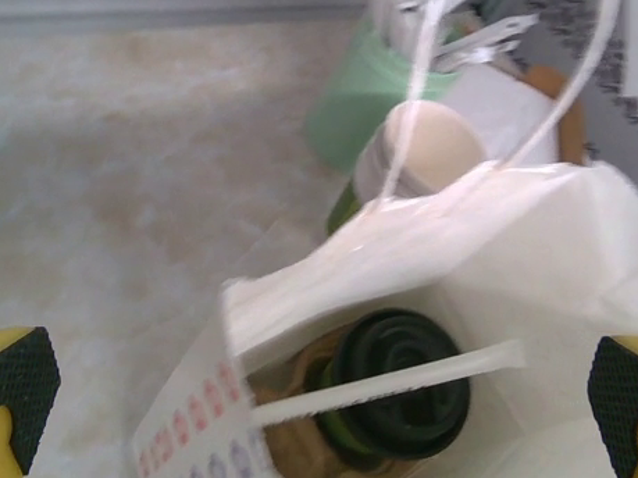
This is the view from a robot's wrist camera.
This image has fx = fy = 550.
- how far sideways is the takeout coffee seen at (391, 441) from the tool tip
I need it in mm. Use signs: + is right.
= +39
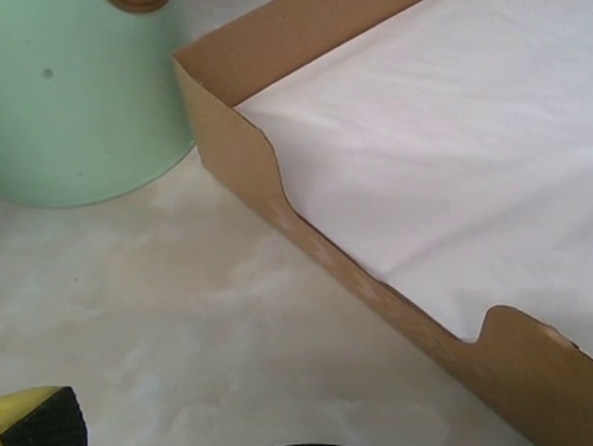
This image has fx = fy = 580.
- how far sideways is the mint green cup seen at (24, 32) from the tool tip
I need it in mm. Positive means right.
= -104
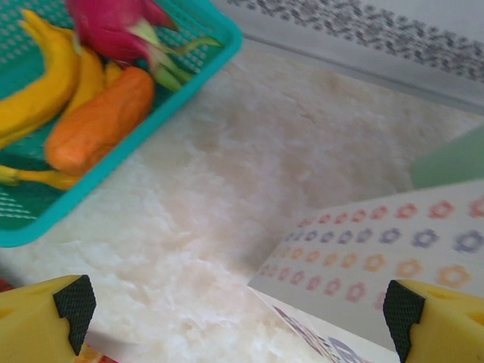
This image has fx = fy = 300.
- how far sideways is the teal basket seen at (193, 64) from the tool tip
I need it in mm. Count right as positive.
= -68
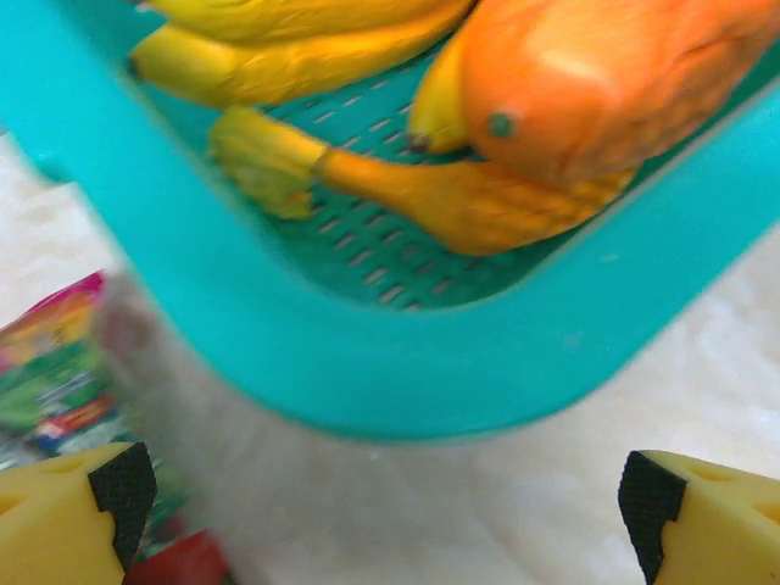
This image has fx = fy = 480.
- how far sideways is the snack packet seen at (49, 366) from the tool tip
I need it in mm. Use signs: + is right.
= -89
